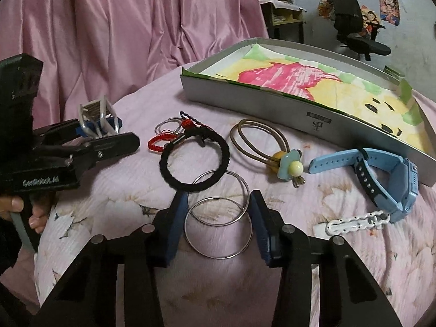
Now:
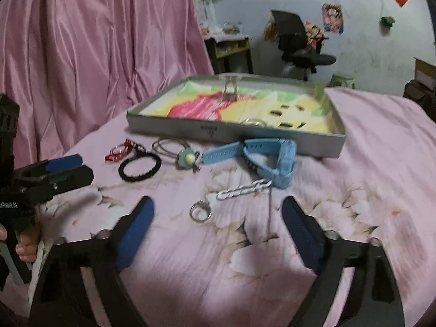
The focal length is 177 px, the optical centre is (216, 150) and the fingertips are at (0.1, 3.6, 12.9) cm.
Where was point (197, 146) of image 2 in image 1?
[294, 141]
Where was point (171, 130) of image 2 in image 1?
[253, 108]
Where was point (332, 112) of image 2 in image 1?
[424, 124]
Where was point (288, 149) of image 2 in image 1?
[413, 175]
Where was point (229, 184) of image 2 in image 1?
[342, 212]
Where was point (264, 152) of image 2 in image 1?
[373, 166]
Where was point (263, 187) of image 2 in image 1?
[382, 223]
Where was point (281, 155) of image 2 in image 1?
[408, 184]
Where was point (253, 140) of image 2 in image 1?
[373, 150]
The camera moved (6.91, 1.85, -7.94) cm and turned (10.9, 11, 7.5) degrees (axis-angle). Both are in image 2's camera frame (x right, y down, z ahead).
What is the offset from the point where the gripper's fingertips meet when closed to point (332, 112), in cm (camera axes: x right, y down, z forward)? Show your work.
Same point in image 1: (424, 124)
Lens distortion: too large to triangulate
Depth by eye ≈ 24.9 cm
Right of the camera ≈ 19.8 cm
Down from the camera ≈ -6.5 cm
Offset = (right, down, depth) − fingertips = (19.8, -6.5, 24.9) − (0.1, 3.6, 12.9) = (19.7, -10.1, 12.0) cm
Between the fingers? no
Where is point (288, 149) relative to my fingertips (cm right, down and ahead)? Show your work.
Same point in image 1: (413, 175)
Lens distortion: too large to triangulate
Depth by eye ≈ 17.6 cm
Right of the camera ≈ 7.6 cm
Down from the camera ≈ -0.1 cm
Offset = (right, down, depth) − fingertips = (7.6, -0.1, 17.6) − (0.1, 3.6, 12.9) = (7.5, -3.7, 4.7) cm
Between the fingers? no
